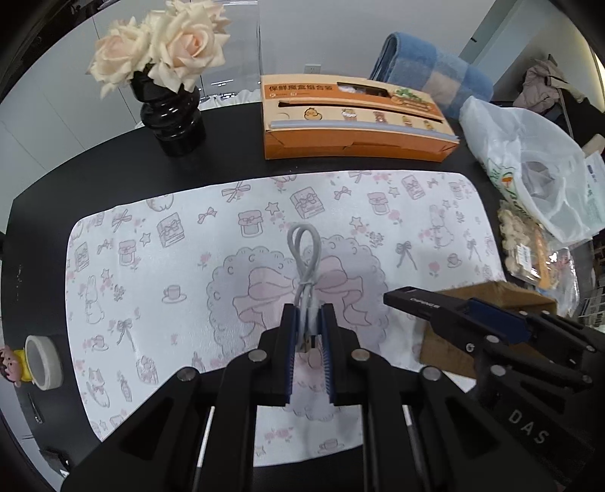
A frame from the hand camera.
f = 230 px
For this image, determine the depth of the patterned mat at pixel (x=151, y=273). A rough figure will do. 25cm
How far is the patterned mat at pixel (x=151, y=273) to the orange carton at pixel (x=356, y=125)? A rough figure will do. 33cm
I want to know how far the point at (x=279, y=59) is from the camera. A rough figure will do. 81cm
What's the depth of the point at (x=112, y=229) in this frame? A rough figure will do. 25cm
Is the orange carton at pixel (x=356, y=125) less than 48cm away from where the picture was taken? Answer yes or no. yes
